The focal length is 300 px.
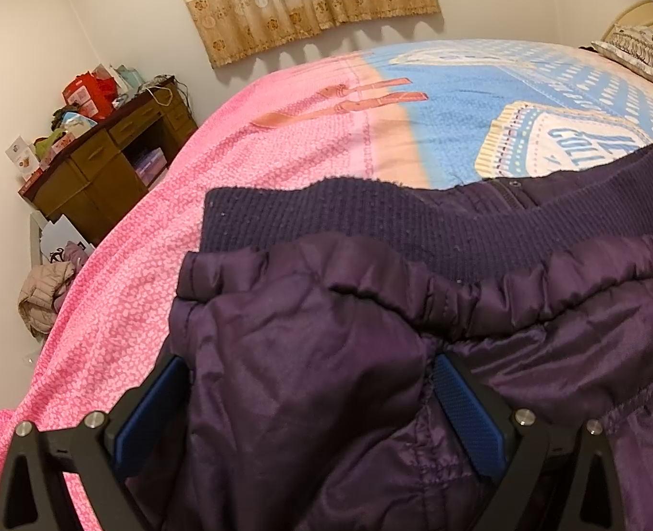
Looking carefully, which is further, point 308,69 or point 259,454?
point 308,69

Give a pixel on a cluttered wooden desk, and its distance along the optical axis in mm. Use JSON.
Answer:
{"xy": [108, 170], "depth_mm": 1059}

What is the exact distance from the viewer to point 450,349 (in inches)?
4.12

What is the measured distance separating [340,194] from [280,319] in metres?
0.067

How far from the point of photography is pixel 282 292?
0.284 ft

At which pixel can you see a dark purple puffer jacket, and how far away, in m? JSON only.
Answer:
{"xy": [363, 353], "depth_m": 0.077}

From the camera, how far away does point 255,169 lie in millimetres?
313

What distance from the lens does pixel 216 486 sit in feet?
0.216

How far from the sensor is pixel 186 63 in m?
1.496

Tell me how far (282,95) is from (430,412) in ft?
2.208

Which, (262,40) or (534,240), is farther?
(262,40)

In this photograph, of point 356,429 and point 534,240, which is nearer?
point 356,429

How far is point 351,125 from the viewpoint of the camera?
0.338 metres

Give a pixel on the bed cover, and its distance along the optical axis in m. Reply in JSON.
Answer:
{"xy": [267, 146], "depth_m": 0.351}

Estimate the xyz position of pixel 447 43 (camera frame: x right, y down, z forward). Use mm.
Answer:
(427, -755, 729)

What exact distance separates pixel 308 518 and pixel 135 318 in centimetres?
20.1

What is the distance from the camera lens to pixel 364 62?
2.189 ft

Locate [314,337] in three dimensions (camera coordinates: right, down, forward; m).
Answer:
(-0.003, 0.019, 0.076)

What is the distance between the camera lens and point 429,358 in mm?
98

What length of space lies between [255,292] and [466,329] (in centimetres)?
8.1
